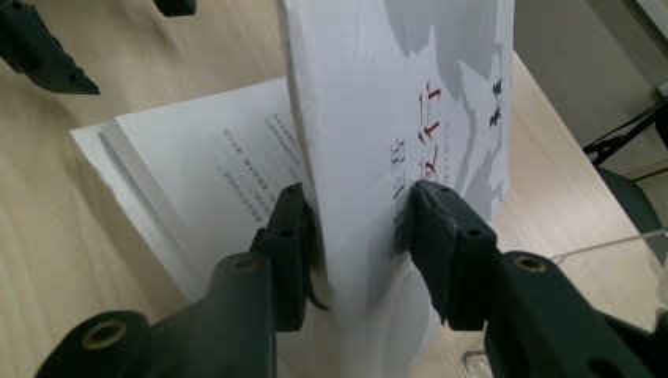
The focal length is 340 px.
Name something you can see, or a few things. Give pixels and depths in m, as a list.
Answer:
- white book (196, 181): 0.176 m

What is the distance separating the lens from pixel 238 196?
0.184 m

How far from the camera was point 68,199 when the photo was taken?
0.146 m

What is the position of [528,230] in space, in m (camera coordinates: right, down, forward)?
(0.172, 0.037, 0.301)

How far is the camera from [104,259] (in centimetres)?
14.3

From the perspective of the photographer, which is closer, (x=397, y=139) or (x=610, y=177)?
(x=397, y=139)

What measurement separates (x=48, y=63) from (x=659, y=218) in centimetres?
146.7

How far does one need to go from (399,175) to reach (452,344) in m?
0.161

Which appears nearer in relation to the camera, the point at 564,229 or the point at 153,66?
the point at 153,66

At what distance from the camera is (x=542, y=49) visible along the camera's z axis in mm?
1326

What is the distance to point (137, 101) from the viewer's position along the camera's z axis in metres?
0.179

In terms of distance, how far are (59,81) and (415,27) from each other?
0.466ft

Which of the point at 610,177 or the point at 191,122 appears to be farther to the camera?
the point at 610,177

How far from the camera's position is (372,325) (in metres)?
0.105

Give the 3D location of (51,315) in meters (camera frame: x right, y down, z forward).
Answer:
(-0.105, 0.048, 0.127)

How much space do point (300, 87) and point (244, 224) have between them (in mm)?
125

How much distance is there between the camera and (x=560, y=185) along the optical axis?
362 millimetres

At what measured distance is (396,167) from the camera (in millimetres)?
96
